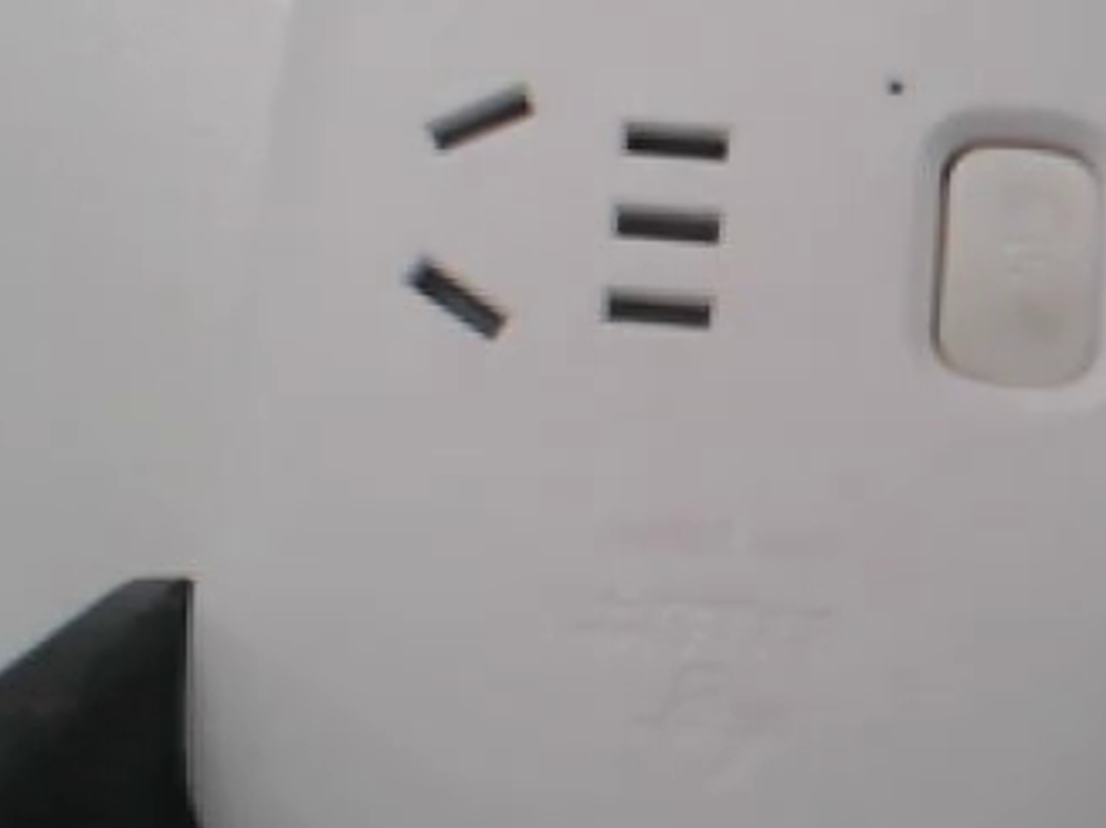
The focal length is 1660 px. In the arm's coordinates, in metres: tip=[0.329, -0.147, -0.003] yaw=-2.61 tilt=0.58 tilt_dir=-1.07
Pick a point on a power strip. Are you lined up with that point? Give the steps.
Power strip: pixel (720, 571)
Spot straight below the gripper: (719, 763)
Offset right in the image ≈ 0.000 m
Offset up in the image ≈ 0.013 m
Image right, in the arm's axes = (cos(yaw), sin(yaw)) = (cos(-2.61), sin(-2.61)) = (-0.862, -0.507)
Image up, in the arm's axes = (-sin(yaw), cos(yaw)) = (0.507, -0.862)
Move = offset right * image right + offset up * image up = 0.000 * (-0.862, -0.507) + 0.013 * (0.507, -0.862) = (0.007, -0.011) m
Goal = tip + move = (0.329, -0.147) + (0.007, -0.011) = (0.336, -0.158) m
Distance to move = sqrt(0.007^2 + (-0.011)^2) = 0.013 m
Lined up (within 0.02 m)? 0.013 < 0.02, so yes
